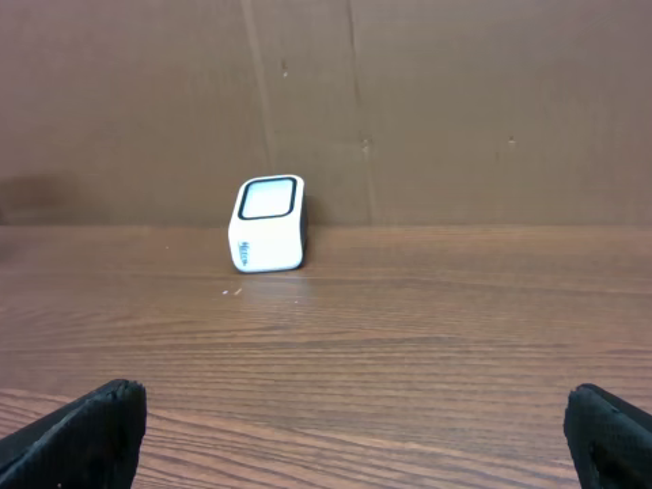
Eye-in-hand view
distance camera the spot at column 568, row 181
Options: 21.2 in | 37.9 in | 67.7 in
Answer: 21.2 in
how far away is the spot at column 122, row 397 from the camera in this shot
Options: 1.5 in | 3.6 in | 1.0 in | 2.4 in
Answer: 3.6 in
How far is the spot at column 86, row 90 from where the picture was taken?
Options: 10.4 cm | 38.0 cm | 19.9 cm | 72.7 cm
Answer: 72.7 cm
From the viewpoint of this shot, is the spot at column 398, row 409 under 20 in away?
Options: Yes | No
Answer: Yes
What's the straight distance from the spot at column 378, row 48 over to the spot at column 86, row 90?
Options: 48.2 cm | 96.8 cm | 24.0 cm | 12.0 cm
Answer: 48.2 cm
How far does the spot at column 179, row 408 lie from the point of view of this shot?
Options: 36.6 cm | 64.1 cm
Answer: 36.6 cm
